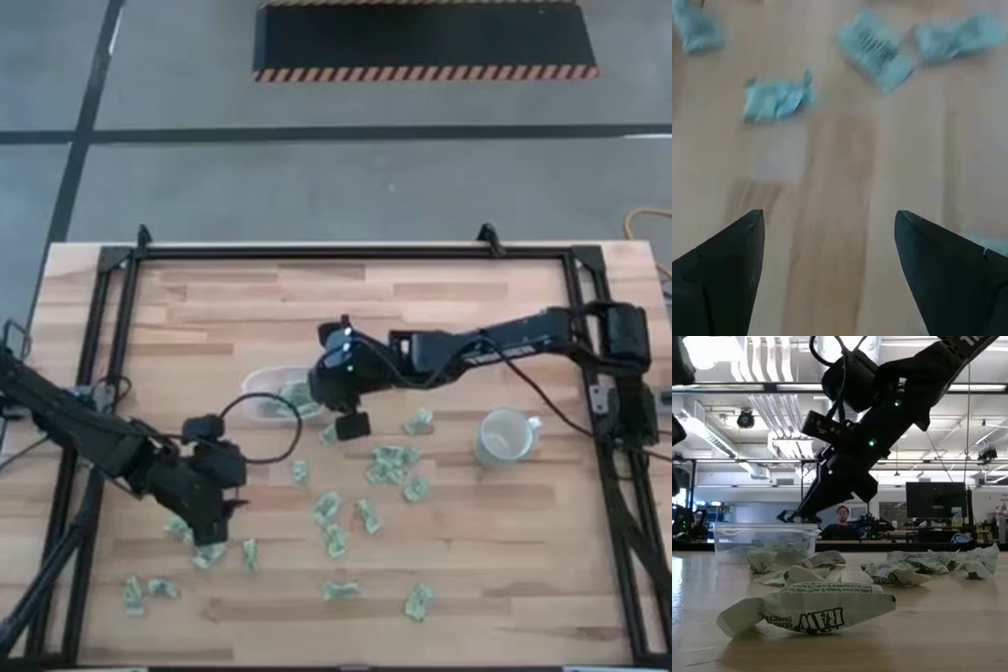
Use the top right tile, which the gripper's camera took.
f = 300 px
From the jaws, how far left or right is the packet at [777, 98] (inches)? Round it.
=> 1 left
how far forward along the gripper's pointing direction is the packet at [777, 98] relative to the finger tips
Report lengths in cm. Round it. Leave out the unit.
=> 10
